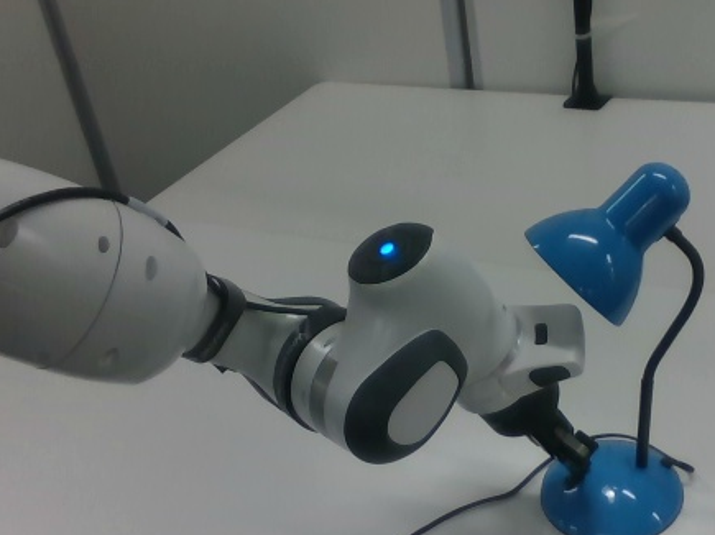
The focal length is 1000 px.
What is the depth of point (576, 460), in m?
0.878
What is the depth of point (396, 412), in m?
0.724
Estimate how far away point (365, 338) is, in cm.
72.8
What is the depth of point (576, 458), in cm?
88.1
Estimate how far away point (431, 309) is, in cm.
73.6
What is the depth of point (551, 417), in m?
0.869
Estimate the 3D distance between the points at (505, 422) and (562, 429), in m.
0.059
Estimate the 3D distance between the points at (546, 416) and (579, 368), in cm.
8.1
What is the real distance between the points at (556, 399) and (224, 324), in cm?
29.8
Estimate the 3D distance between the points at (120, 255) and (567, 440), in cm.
45.5
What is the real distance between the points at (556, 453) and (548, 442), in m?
0.024
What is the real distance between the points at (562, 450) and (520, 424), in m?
0.104
